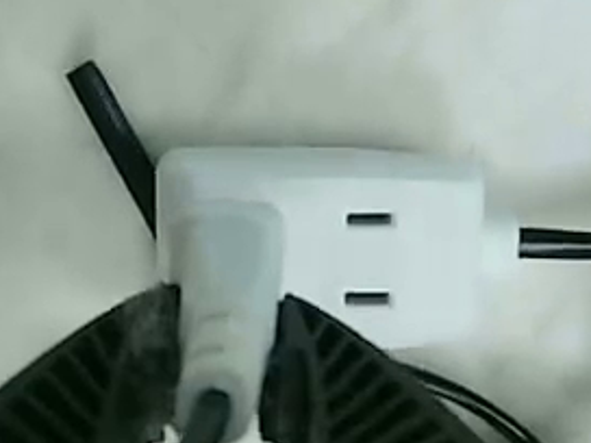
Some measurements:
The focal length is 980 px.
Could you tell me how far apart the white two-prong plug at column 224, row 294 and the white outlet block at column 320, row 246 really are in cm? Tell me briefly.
Close to 3.2 cm.
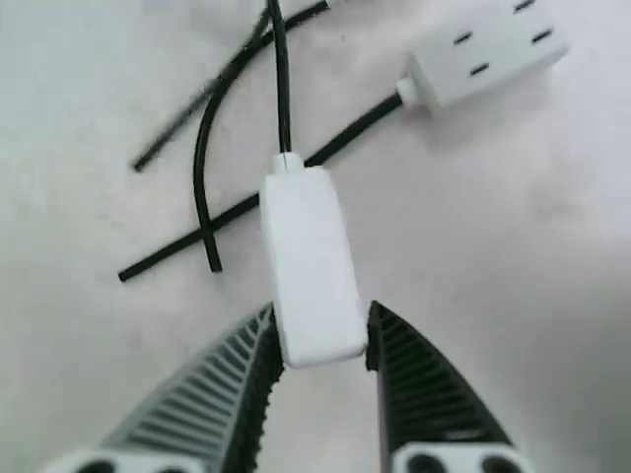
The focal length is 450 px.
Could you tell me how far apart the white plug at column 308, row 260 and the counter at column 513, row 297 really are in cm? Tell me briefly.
Close to 8.8 cm.
